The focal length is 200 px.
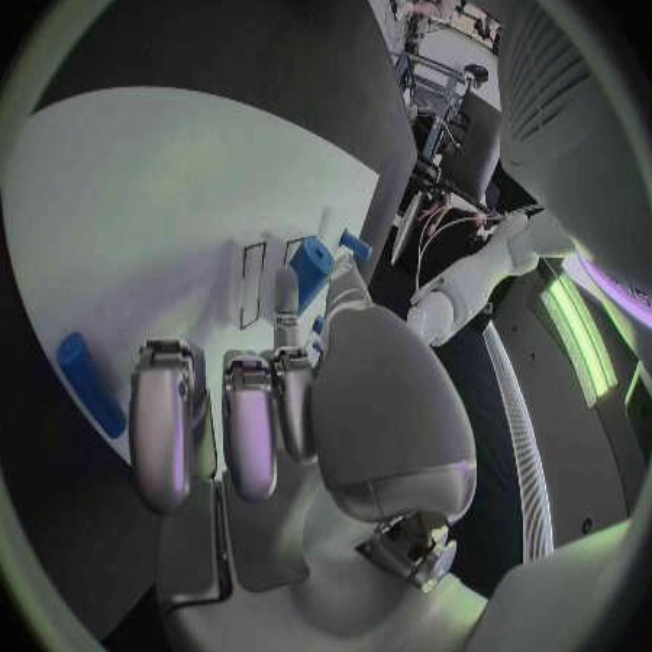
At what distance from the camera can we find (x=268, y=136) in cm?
9.5

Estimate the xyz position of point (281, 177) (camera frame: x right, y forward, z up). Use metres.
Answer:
(-0.031, 0.122, 0.085)

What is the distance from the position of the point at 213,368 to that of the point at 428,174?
81.5 centimetres

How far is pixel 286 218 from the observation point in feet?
0.485

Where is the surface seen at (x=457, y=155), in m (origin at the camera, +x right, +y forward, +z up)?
(0.910, 0.982, 0.946)

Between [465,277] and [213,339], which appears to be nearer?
[213,339]

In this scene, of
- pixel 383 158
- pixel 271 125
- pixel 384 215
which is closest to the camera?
pixel 271 125

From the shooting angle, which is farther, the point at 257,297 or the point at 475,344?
the point at 475,344

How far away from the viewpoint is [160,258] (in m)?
0.073

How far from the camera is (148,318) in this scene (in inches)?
3.07

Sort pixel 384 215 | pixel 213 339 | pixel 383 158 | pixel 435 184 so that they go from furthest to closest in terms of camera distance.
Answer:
1. pixel 435 184
2. pixel 384 215
3. pixel 383 158
4. pixel 213 339

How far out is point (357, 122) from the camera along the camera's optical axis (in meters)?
0.166

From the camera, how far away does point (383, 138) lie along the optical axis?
0.240m

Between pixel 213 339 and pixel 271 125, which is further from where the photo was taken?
pixel 213 339

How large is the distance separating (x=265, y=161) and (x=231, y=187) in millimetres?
28

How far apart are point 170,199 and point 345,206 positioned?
20.6 centimetres

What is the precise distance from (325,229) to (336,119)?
9.5cm

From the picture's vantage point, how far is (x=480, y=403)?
1.437 meters

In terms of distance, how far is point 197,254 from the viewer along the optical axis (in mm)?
93

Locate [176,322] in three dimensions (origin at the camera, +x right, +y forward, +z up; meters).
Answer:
(-0.090, 0.097, 0.002)

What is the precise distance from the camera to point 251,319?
5.87 inches

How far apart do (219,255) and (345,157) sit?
157mm

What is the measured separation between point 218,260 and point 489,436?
1.979 m
